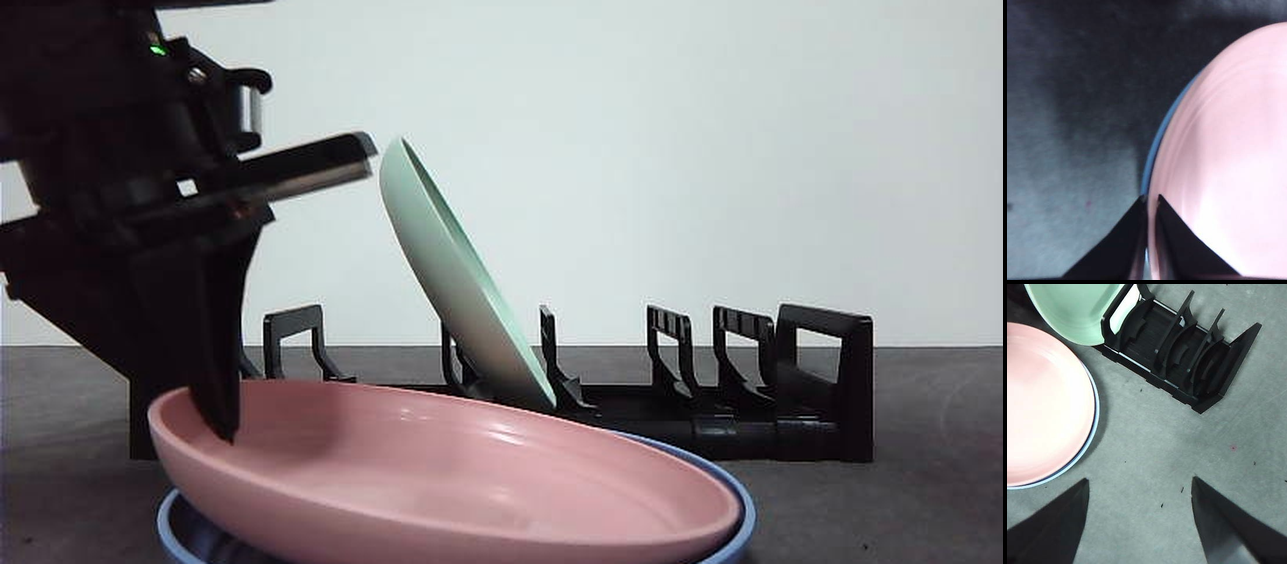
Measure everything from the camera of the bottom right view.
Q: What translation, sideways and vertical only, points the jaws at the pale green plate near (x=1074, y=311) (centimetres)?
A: 8.4 centimeters left / 8.4 centimeters up
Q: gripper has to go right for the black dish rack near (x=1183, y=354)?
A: yes
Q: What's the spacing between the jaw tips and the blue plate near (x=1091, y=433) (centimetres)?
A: 22.4 centimeters
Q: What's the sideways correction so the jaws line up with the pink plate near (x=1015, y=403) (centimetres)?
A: 16.6 centimeters left
